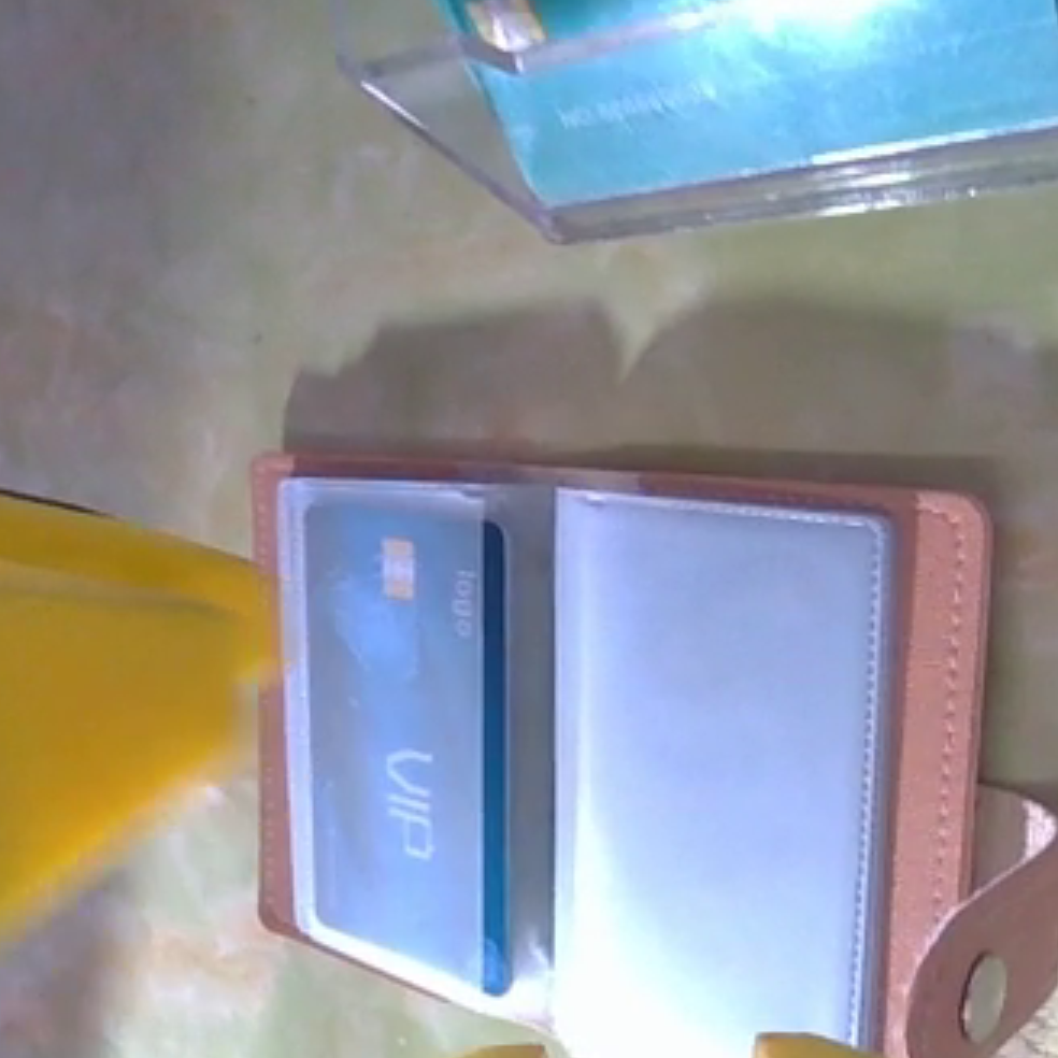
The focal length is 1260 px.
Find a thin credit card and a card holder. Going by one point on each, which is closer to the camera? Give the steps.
Thin credit card: at (401, 575), depth ≈ 22.6 cm
Card holder: at (730, 830), depth ≈ 18.9 cm
Depths: 18.9 < 22.6
Closer to the camera: card holder
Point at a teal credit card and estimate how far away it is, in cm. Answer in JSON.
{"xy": [859, 33], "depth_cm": 15.4}
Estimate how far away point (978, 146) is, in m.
0.164
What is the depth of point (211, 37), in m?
0.262
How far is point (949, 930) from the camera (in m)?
0.147
